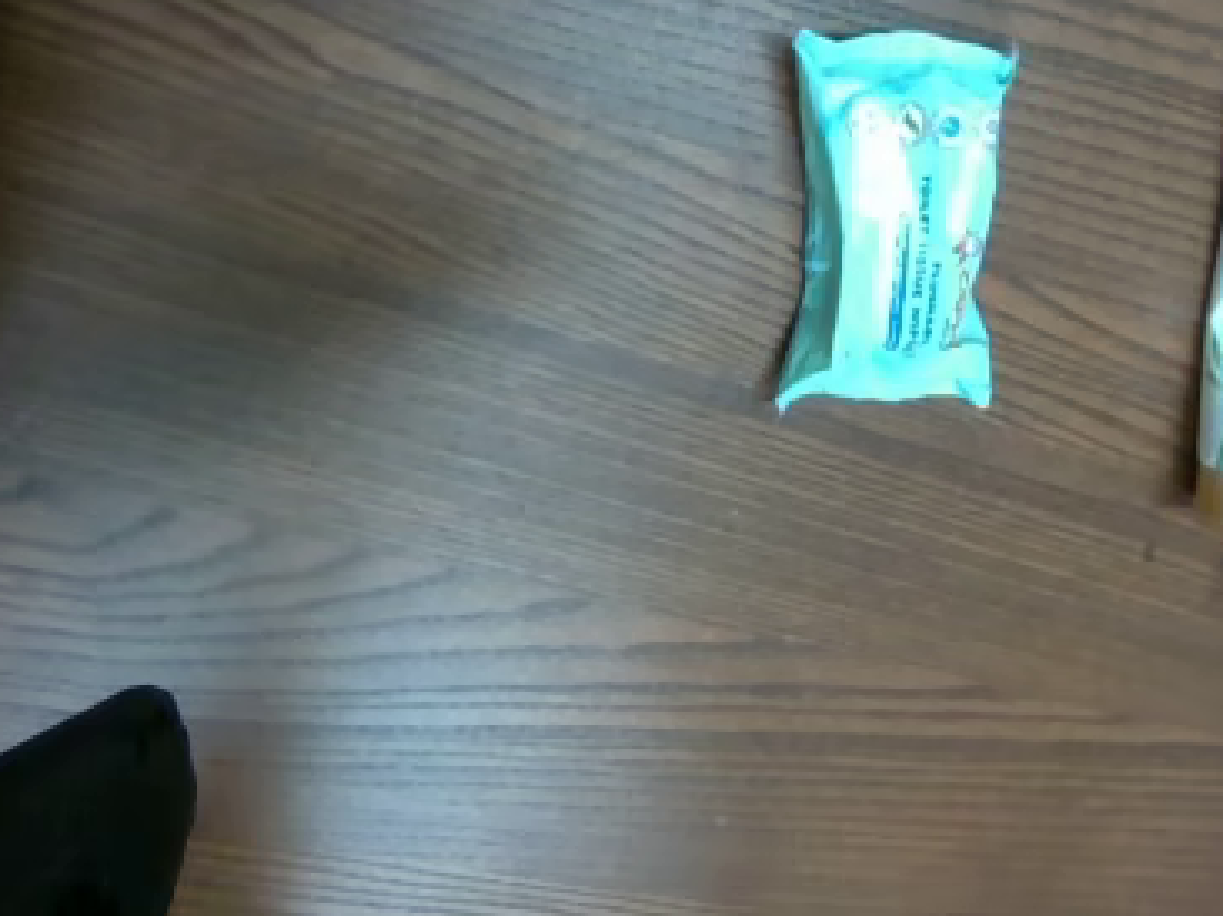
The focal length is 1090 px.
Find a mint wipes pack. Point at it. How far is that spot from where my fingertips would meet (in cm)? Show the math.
Where the fingertips would meet: at (731, 751), depth: about 9.5 cm
Mint wipes pack: at (897, 91), depth: about 35.2 cm
Forward = object depth - fingertip depth = 35.2 - 9.5 = 25.7 cm
Right of the fingertips: about 5.1 cm
Down from the fingertips: about -12.3 cm
Straight-line distance = sqrt(forward^2 + right^2 + down^2) = sqrt(25.7^2 + 5.1^2 + (-12.3)^2) = 28.9 cm
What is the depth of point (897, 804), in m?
0.458
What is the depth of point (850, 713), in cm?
43.9
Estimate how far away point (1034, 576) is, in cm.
44.4
